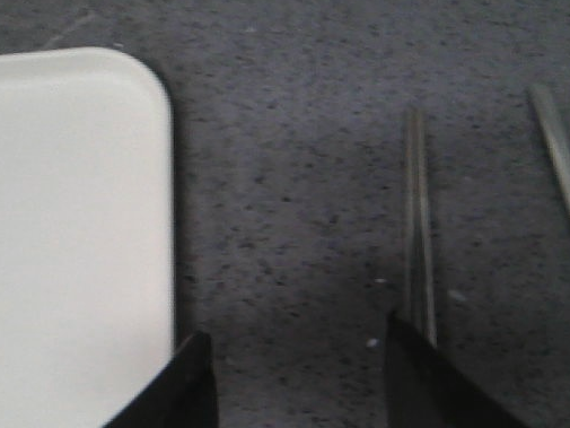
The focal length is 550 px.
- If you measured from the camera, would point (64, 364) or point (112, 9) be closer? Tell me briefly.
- point (64, 364)
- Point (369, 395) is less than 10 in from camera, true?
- yes
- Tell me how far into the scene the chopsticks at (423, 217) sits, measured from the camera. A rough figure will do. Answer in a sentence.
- The camera is 9 in from the chopsticks at (423, 217).
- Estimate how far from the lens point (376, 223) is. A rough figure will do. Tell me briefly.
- Maybe 9 in.
